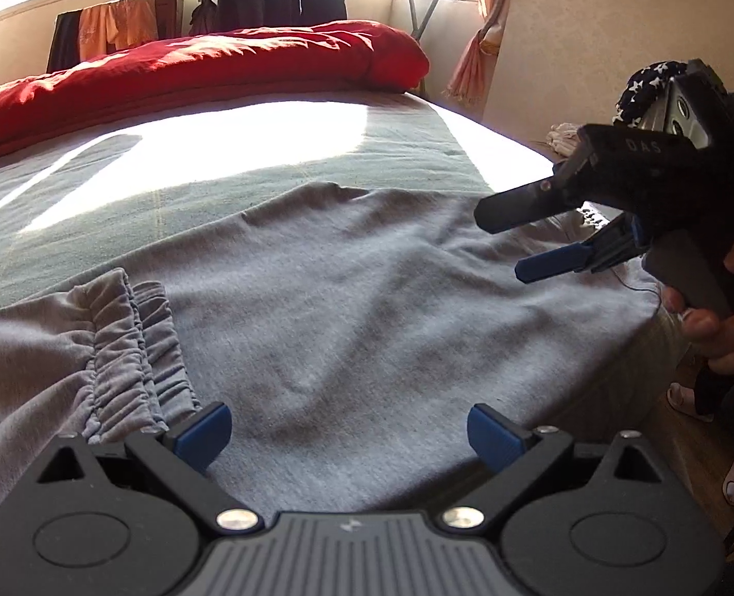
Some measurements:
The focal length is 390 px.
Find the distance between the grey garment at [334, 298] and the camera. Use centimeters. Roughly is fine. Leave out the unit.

24

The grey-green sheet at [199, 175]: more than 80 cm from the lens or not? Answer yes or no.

No.

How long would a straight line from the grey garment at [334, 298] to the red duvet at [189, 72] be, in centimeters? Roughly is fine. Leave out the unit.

71

